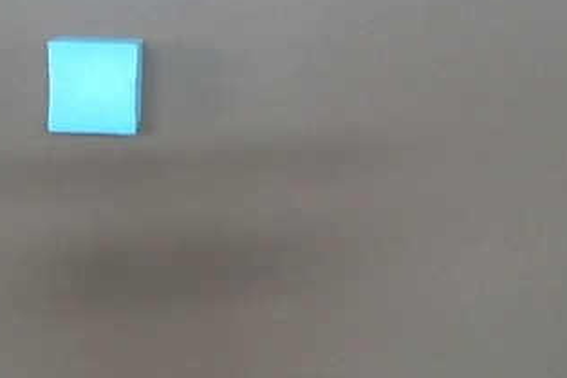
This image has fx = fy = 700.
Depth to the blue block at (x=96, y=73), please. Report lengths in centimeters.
Around 46.8 centimeters.
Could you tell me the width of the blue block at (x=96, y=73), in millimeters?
Around 60 millimeters.
